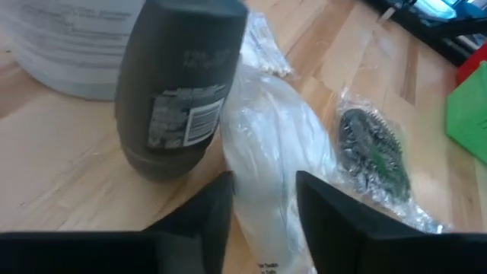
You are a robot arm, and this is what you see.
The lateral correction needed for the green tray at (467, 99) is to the right.
